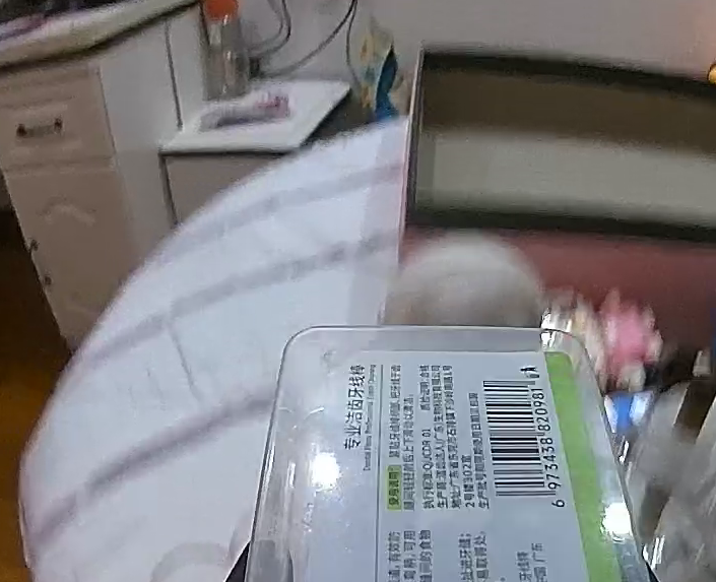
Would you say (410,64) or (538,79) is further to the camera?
(410,64)

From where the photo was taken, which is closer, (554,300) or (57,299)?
(554,300)

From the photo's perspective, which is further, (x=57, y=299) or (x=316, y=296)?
(x=57, y=299)

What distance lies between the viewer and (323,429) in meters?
0.10

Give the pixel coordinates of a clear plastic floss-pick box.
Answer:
(451,567)

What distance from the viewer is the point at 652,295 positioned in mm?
219

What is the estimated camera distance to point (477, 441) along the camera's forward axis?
3.78 inches

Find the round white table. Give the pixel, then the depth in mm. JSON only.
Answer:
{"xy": [268, 252], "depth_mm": 297}

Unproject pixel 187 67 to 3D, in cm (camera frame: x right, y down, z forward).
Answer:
(-36.8, -48.2, 124.9)

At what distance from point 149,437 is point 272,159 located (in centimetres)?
100.2

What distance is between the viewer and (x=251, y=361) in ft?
0.77

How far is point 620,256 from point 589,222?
18 mm

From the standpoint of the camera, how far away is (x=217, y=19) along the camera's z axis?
1264mm

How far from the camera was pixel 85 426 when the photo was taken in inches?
8.31

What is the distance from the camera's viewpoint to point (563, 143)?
15.47 inches

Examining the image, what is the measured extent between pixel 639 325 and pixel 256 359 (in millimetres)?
141

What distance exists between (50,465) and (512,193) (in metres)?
0.26

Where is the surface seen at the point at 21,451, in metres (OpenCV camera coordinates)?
(-0.708, 0.300, 1.139)

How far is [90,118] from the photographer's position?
1.01m
